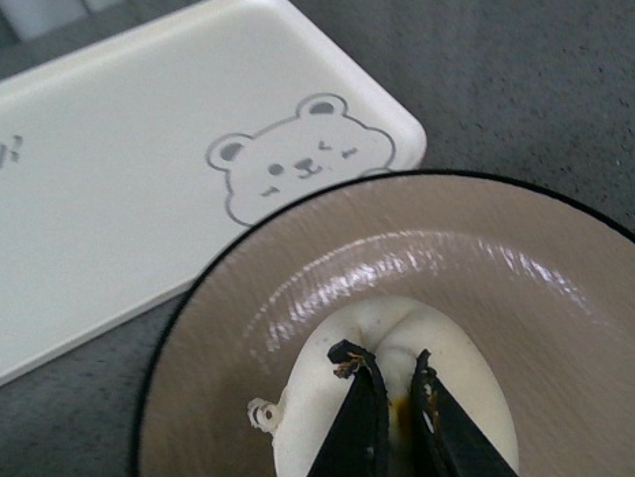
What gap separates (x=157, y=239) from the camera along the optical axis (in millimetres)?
318

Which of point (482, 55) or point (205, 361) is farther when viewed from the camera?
point (482, 55)

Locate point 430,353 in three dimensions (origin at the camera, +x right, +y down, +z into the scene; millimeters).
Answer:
(22, 22, 103)

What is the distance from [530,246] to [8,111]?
39.8 cm

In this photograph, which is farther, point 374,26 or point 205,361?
point 374,26

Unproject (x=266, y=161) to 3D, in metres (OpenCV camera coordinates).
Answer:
(-0.032, -0.048, 0.350)

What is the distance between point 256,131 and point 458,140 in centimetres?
13.3

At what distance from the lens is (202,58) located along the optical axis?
0.441 metres

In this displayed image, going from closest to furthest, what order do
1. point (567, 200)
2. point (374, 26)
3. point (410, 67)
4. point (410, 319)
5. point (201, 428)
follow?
point (410, 319) → point (201, 428) → point (567, 200) → point (410, 67) → point (374, 26)

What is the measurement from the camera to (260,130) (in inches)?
14.64

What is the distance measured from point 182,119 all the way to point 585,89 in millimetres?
270

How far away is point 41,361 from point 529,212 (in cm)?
23.9

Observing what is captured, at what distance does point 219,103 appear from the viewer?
39.9cm

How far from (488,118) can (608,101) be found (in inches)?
2.91

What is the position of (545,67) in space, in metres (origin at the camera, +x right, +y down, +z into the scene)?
(0.153, -0.114, 0.365)

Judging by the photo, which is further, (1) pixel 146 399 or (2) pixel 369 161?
(2) pixel 369 161

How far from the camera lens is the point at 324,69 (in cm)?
40.6

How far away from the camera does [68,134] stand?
40.2 cm

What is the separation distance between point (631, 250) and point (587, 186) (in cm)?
9.5

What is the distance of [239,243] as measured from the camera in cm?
24.0

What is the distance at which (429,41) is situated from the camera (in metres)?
0.409

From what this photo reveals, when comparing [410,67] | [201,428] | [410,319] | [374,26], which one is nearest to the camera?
[410,319]

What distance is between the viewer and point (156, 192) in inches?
13.66
